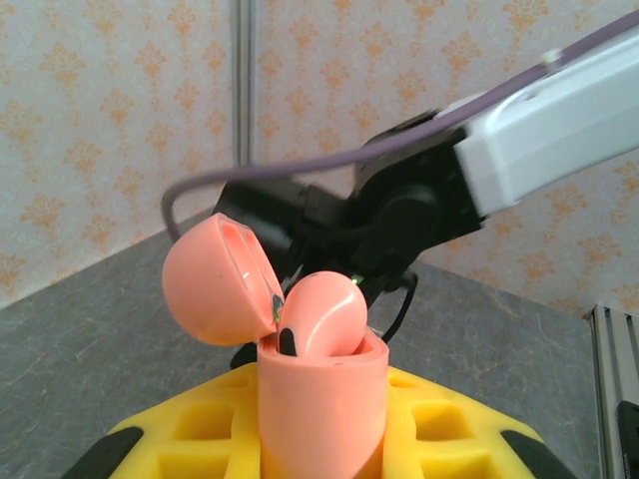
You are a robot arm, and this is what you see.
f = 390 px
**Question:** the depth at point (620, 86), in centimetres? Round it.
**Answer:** The depth is 19 centimetres.

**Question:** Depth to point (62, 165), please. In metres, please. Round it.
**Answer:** It's roughly 0.56 metres from the lens.

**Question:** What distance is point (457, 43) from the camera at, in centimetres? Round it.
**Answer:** Approximately 59 centimetres.

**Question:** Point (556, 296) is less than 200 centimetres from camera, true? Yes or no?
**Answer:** yes

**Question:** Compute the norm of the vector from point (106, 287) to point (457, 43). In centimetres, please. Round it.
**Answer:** The distance is about 64 centimetres.

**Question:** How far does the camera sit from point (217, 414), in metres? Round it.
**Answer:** 0.07 metres or so.

